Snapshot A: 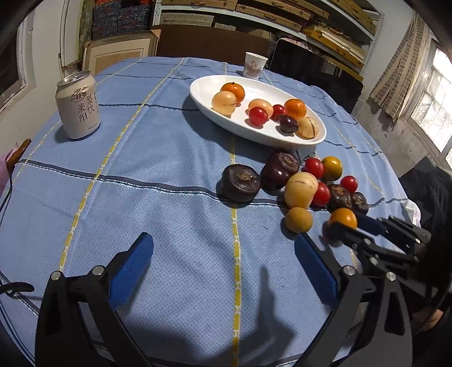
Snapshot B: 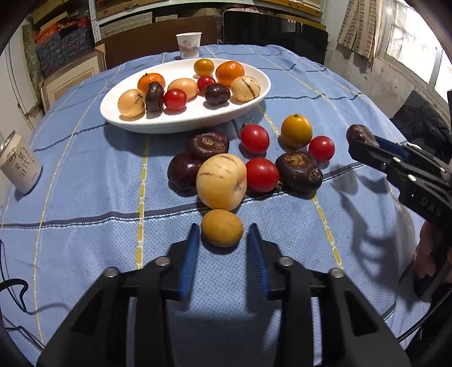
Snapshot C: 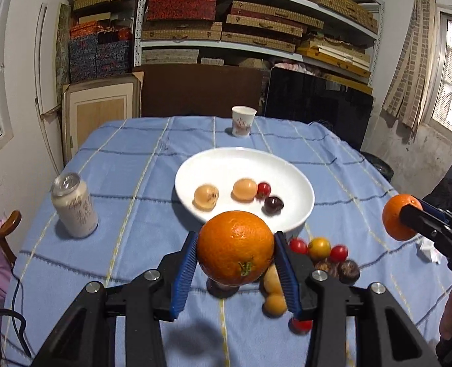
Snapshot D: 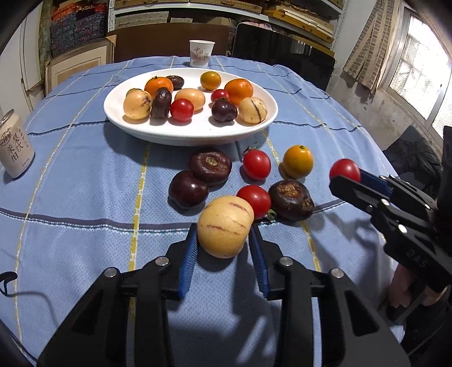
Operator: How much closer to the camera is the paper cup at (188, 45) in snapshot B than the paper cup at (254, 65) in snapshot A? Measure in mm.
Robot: 80 millimeters
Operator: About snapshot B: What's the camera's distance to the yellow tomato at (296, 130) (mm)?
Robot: 166 millimeters
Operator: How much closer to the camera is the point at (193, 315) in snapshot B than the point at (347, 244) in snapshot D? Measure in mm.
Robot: 56 millimeters
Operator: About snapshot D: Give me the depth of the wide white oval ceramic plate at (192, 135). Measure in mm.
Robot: 148 millimeters
